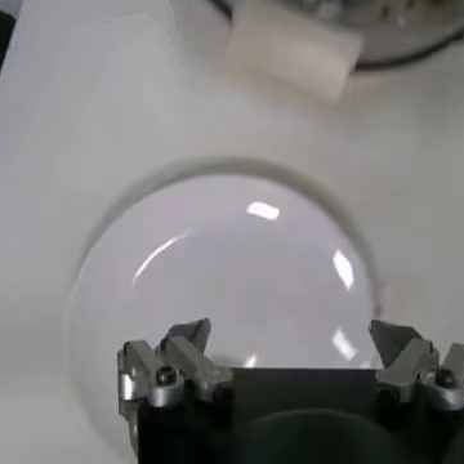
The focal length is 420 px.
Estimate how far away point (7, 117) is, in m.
0.412
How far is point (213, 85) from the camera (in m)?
0.443
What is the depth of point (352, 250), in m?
0.451
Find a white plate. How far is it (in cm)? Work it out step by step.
Location: (224, 250)
Edges: (69, 345), (352, 246)
Size in pixels = sqrt((352 - 69)**2 + (345 - 246)**2) = 300 px
True size ~ 30.3 cm
Depth = focal length * true size / size in pixels = 420 * 30.3 / 300 = 42.4 cm
